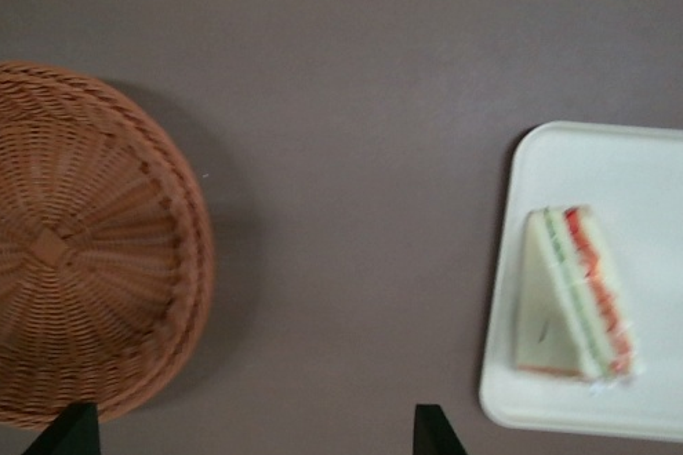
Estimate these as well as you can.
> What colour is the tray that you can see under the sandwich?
The tray is white.
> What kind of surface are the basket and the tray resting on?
A plain, flat grey-brown surface
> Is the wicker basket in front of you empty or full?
Empty
> Forward distance along the gripper's pointing direction, fingertips to the sandwich at pixel column 574, row 295? No need to be exact.
Depth-wise, along the approach, the sandwich at pixel column 574, row 295 lies in front of the fingers by 25 centimeters.
> Does the basket at pixel column 35, row 240 lie closer than 70 centimeters to the tips of the claw?
Yes.
> Which way is the sandwich at pixel column 574, row 295, left or right of the gripper jaws?
To line up with the sandwich at pixel column 574, row 295, the gripper must shift right.
